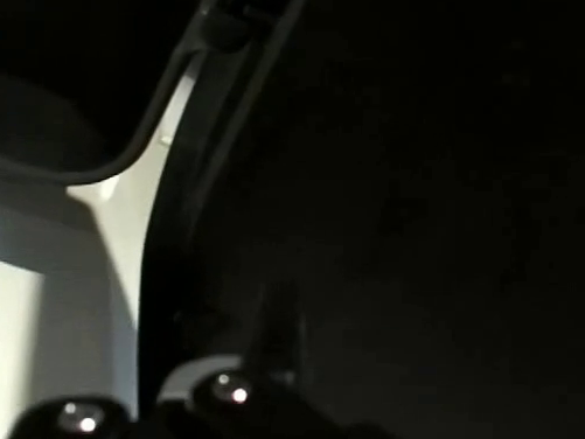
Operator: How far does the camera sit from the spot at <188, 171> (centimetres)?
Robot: 45.3
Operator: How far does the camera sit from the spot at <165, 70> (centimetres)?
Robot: 41.9
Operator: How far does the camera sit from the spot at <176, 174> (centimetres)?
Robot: 45.5
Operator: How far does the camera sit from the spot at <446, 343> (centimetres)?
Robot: 26.5
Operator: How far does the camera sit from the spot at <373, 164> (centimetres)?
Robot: 32.3
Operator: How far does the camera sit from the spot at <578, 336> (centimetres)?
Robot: 21.2
